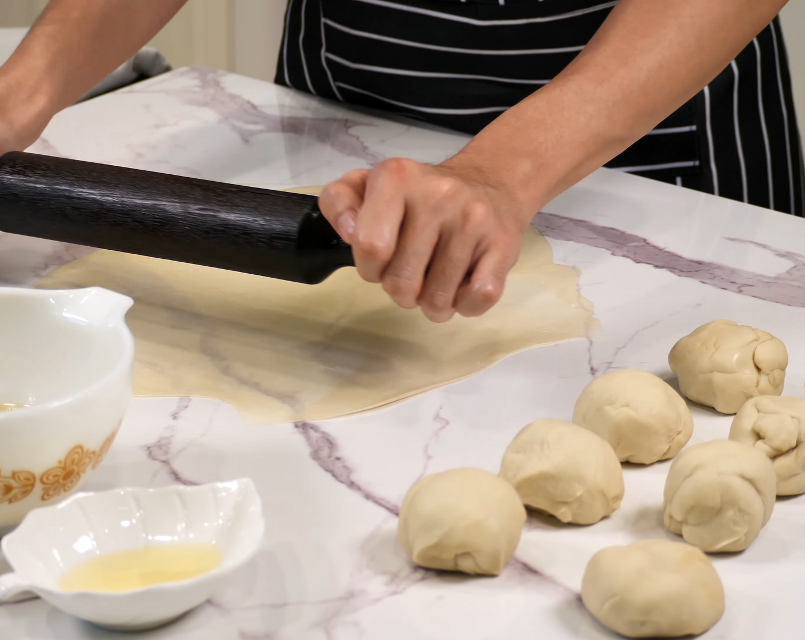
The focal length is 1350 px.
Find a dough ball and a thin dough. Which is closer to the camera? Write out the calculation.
Dough ball: pixel (461, 522), depth: about 67.7 cm
Thin dough: pixel (319, 332), depth: about 92.6 cm
Comparison: 67.7 < 92.6
Closer: dough ball
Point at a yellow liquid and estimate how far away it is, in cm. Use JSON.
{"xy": [141, 567], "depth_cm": 65.7}
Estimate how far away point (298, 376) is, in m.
0.870
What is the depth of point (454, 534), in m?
0.676
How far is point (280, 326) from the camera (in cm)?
93.0
